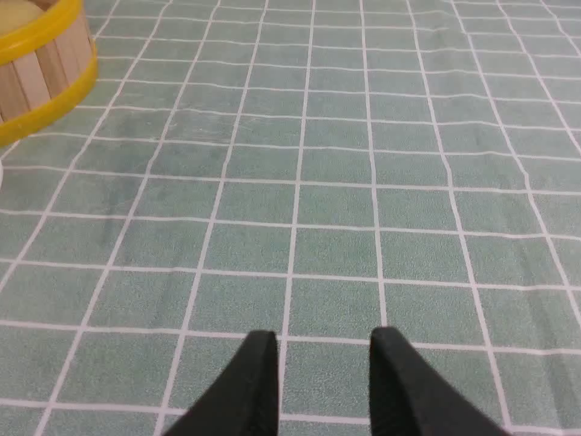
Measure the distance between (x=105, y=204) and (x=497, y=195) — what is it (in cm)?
23.8

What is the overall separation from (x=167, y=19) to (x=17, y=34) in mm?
205

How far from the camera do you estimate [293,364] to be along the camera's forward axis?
0.816ft

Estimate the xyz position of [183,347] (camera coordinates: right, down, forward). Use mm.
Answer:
(-50, 60, 256)

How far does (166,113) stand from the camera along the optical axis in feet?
1.347

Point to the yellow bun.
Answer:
(2,14)

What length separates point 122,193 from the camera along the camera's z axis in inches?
13.43

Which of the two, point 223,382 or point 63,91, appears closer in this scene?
point 223,382

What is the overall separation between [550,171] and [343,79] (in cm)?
17.7

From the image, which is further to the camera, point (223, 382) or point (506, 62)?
point (506, 62)

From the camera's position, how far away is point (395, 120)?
1.317 feet

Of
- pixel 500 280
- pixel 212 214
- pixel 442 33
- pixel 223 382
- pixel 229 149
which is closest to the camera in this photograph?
pixel 223 382

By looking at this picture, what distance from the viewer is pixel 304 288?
0.926ft

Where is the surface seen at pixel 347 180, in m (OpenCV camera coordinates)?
(0.036, -0.024, 0.349)

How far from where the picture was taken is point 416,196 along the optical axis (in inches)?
13.26

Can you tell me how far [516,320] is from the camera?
0.872 feet

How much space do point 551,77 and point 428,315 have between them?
0.929 feet

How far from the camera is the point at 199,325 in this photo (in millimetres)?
265
